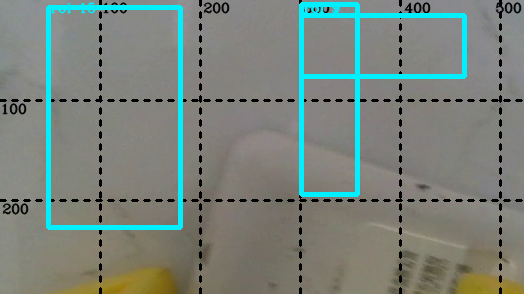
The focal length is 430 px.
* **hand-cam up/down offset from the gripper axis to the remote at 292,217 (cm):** up: 2.3
